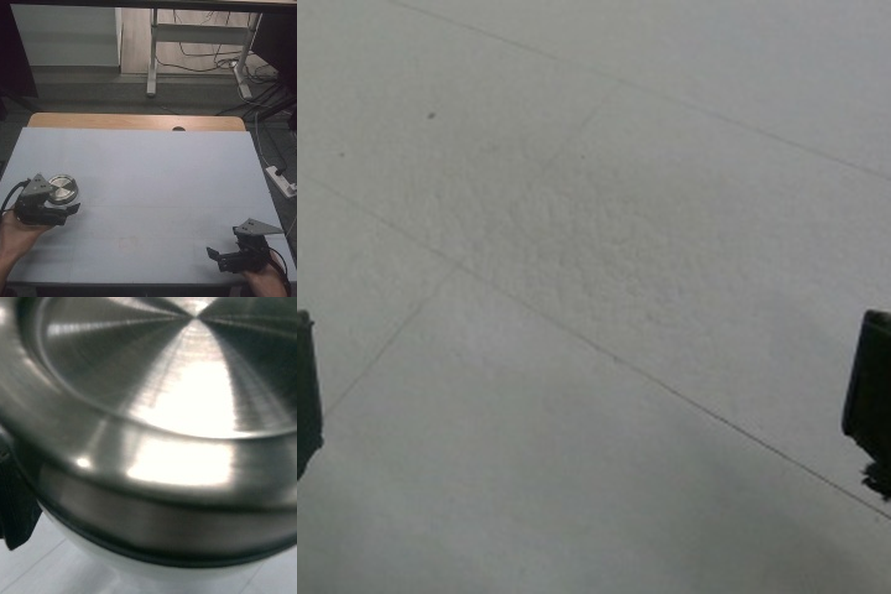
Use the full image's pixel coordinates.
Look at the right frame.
So how far away from us is the bare white tabletop at column 565, row 248 in this picture? Use cm. Round it.
16 cm

What distance is point column 880, row 30 from the camera at? Use cm. Round it.
21 cm

Compare the depth of point column 548, row 461 and point column 602, row 226. Which is farther?
Point column 602, row 226

Report the depth value at point column 548, row 463. Use cm. Round it.
13 cm

